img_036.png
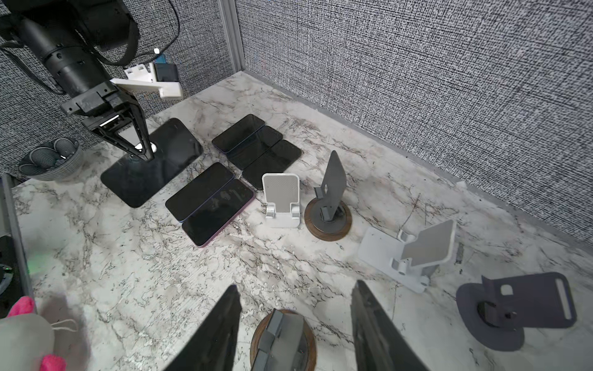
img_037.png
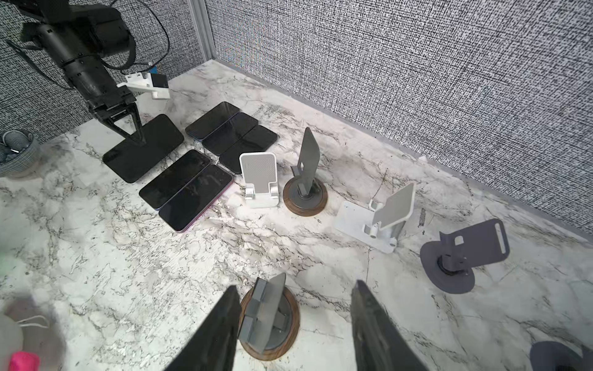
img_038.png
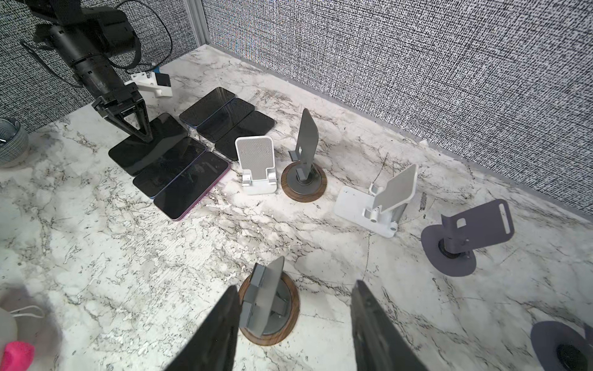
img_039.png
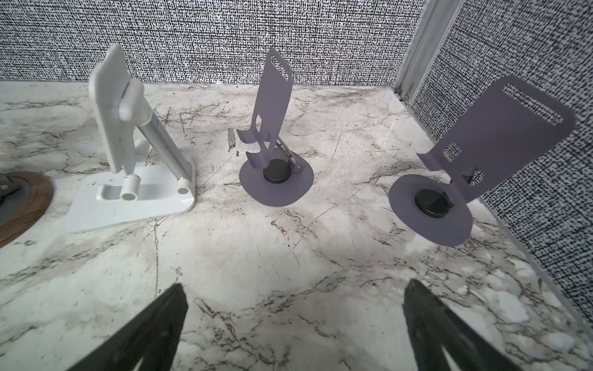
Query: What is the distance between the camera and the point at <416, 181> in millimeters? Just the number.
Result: 250
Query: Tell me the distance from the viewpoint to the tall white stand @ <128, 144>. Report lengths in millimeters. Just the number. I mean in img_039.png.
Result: 163
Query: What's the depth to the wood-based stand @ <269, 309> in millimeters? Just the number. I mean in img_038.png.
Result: 178
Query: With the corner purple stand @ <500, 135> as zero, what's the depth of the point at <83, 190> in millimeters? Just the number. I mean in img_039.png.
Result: 55
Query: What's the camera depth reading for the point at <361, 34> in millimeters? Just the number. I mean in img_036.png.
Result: 482
